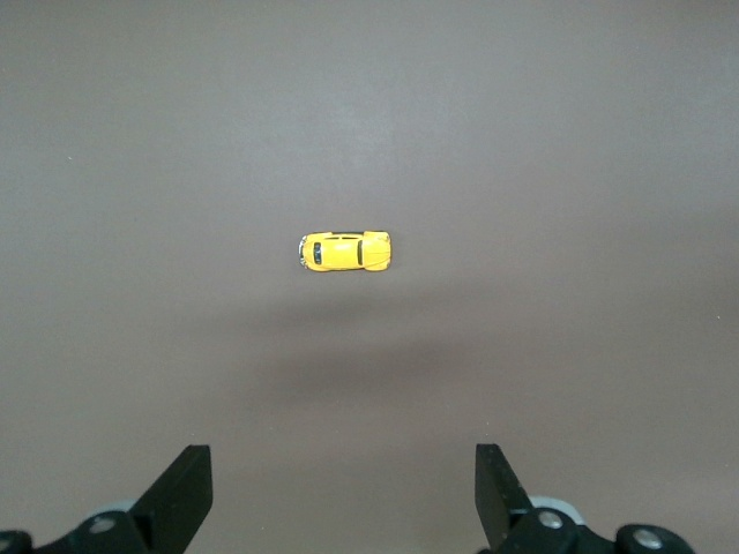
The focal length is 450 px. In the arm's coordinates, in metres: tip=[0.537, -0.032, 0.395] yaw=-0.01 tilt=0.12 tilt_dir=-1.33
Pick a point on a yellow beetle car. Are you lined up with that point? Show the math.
Yellow beetle car: pixel (340, 251)
Spot straight below the gripper: (354, 269)
Gap right in the picture ≈ -0.016 m
Gap up in the picture ≈ 0.024 m
Picture right, in the arm's axes = (cos(yaw), sin(yaw)) = (cos(-0.01), sin(-0.01)) = (1.000, -0.010)
Picture up, in the arm's axes = (-sin(yaw), cos(yaw)) = (0.010, 1.000)
Move = gap right × picture right + gap up × picture up = -0.016 × (1.000, -0.010) + 0.024 × (0.010, 1.000) = (-0.016, 0.024) m
Goal = tip + move = (0.537, -0.032) + (-0.016, 0.024) = (0.521, -0.008) m
Distance to move = √((-0.016)² + 0.024²) = 0.029 m
Lined up (within 0.02 m)? 0.029 ≥ 0.02, so no
